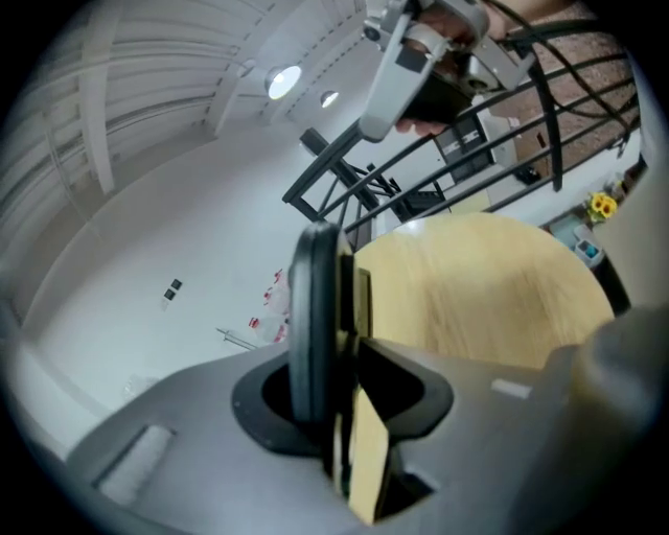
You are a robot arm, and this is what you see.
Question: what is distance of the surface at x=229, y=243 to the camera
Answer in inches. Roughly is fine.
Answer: 61 in.

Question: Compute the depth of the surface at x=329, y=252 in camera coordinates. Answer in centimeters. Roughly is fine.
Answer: 7 cm.

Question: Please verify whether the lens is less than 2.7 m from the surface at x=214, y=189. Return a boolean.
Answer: True

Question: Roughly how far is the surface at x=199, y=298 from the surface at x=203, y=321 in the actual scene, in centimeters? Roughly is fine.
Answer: 22 cm.

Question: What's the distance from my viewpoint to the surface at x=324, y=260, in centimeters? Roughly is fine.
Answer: 7 cm.

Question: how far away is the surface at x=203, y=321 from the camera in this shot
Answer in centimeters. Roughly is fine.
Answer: 113 cm.

